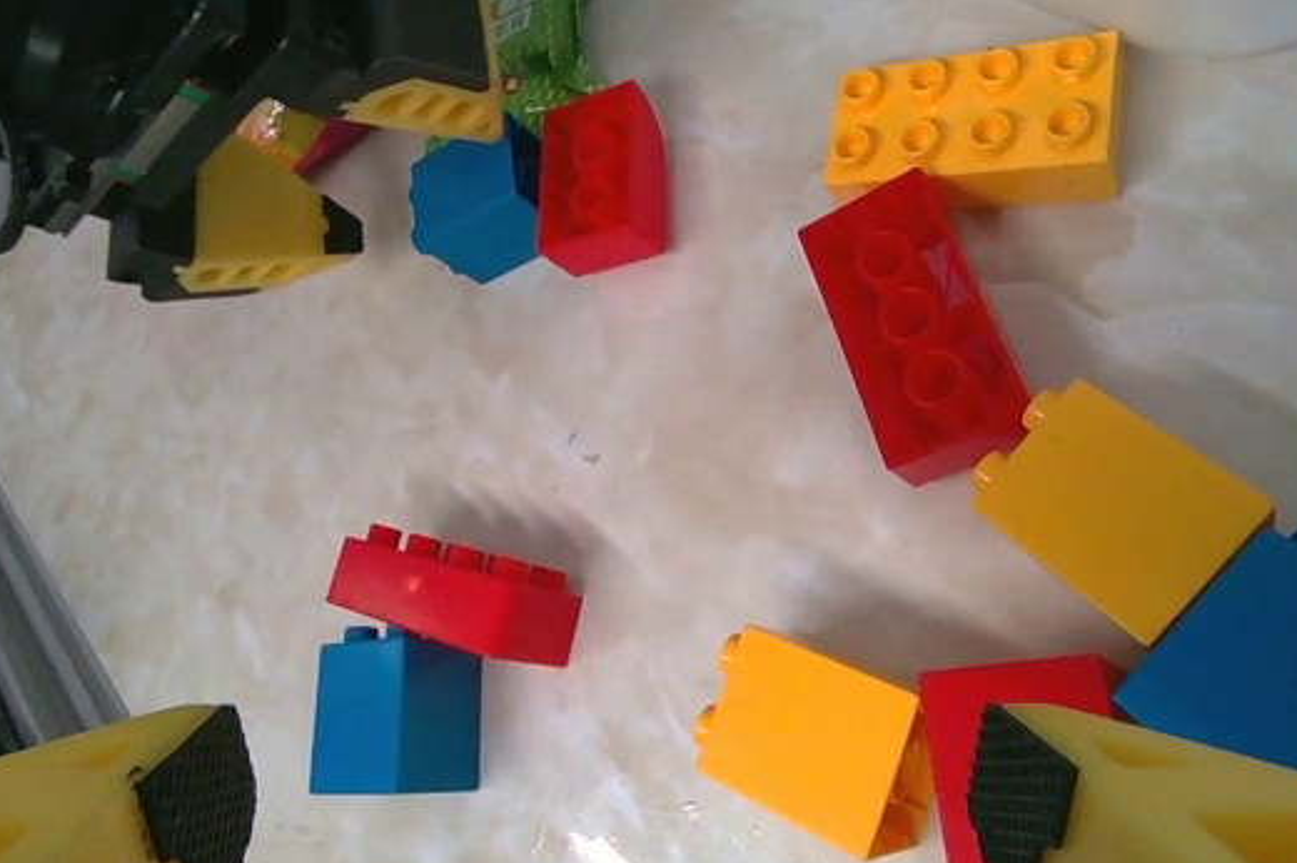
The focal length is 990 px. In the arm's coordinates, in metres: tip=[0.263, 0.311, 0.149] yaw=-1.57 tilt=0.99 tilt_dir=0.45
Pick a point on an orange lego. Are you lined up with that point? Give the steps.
Orange lego: pixel (809, 737)
Where the gripper would land, going straight down: (939, 774)
Error right in the picture ≈ -0.024 m
Error up in the picture ≈ 0.008 m
Picture right, in the arm's axes = (cos(yaw), sin(yaw)) = (cos(-1.57), sin(-1.57)) = (0.001, -1.000)
Picture up, in the arm's axes = (-sin(yaw), cos(yaw)) = (1.000, 0.001)
Move = error right · picture right + error up · picture up = -0.024 · (0.001, -1.000) + 0.008 · (1.000, 0.001) = (0.008, 0.024) m
New position = tip + move = (0.263, 0.311) + (0.008, 0.024) = (0.271, 0.335) m
Distance to move = √(0.008² + 0.024²) = 0.025 m
Lined up (within 0.02 m)? 0.025 ≥ 0.02, so no
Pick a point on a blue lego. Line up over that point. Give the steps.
Blue lego: pixel (397, 712)
Where the gripper would land, going straight down: (939, 774)
Error right in the picture ≈ -0.132 m
Error up in the picture ≈ 0.017 m
Picture right, in the arm's axes = (cos(yaw), sin(yaw)) = (cos(-1.57), sin(-1.57)) = (0.001, -1.000)
Picture up, in the arm's axes = (-sin(yaw), cos(yaw)) = (1.000, 0.001)
Move = error right · picture right + error up · picture up = -0.132 · (0.001, -1.000) + 0.017 · (1.000, 0.001) = (0.017, 0.132) m
New position = tip + move = (0.263, 0.311) + (0.017, 0.132) = (0.280, 0.443) m
Distance to move = √(0.017² + 0.132²) = 0.133 m
Lined up to begin with (within 0.02 m)? 0.133 ≥ 0.02, so no
